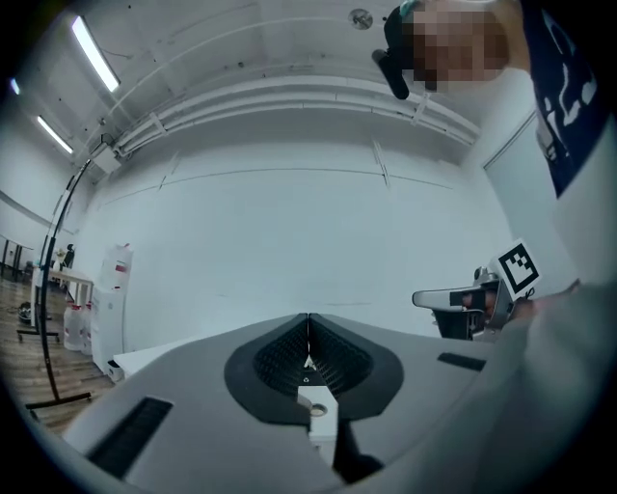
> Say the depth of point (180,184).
Relative to the camera, point (180,184) sits at a depth of 1213mm.
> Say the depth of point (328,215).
Relative to the camera, point (328,215) sits at a depth of 1063mm.
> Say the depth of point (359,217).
Relative to the camera, point (359,217) sits at a depth of 1059mm.
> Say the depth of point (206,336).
Relative to the camera, point (206,336) sits at a depth of 783mm.
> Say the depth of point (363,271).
Relative to the camera, point (363,271) sits at a depth of 929mm.
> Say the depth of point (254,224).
Relative to the camera, point (254,224) sits at a depth of 1045mm.
